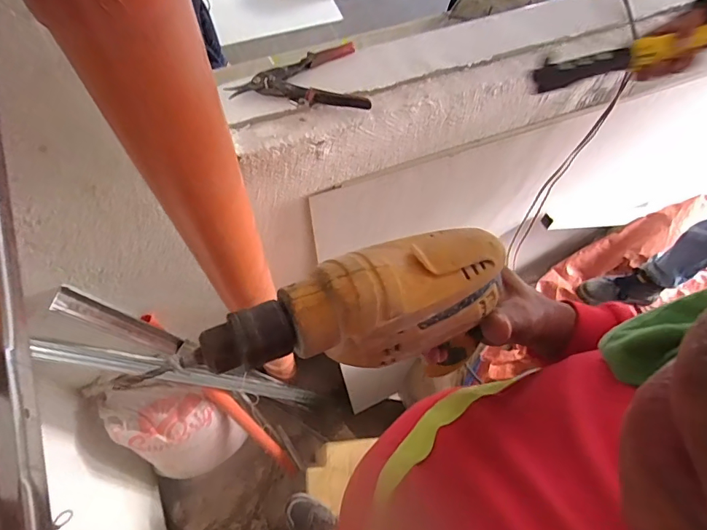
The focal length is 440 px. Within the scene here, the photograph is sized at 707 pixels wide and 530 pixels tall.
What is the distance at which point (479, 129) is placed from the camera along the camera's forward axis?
2.940 ft

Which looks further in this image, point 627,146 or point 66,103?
point 627,146

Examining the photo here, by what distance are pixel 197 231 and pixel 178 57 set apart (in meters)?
0.241

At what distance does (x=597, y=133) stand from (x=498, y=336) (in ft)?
3.256

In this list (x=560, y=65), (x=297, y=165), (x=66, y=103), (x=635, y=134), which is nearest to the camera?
(x=66, y=103)

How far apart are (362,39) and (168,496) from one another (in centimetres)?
176.9

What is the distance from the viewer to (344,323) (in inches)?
9.27

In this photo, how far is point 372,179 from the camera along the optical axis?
2.945ft

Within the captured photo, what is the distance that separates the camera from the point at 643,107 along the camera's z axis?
104.4 cm

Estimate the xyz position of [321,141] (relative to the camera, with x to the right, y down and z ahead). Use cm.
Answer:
(-5.3, -20.7, 74.4)

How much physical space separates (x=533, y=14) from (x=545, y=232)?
70.7 centimetres

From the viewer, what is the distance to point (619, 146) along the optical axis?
1.197 m

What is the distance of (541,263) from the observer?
158.2 centimetres

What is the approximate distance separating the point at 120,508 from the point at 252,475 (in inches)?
18.52

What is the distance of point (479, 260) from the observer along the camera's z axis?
0.274 m

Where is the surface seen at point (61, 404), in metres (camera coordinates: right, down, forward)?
(-0.814, 0.389, 1.236)

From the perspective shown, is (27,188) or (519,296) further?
(27,188)

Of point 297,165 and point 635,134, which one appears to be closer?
point 297,165

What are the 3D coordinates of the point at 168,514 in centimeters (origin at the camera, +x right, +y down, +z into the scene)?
(-69.4, 93.7, 166.4)

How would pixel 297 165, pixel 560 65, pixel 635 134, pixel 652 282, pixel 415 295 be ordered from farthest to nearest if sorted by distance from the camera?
pixel 652 282, pixel 635 134, pixel 297 165, pixel 560 65, pixel 415 295

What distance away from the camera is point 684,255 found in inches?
48.91

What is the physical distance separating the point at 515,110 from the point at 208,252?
656mm

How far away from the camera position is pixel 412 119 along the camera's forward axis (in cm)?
77.9
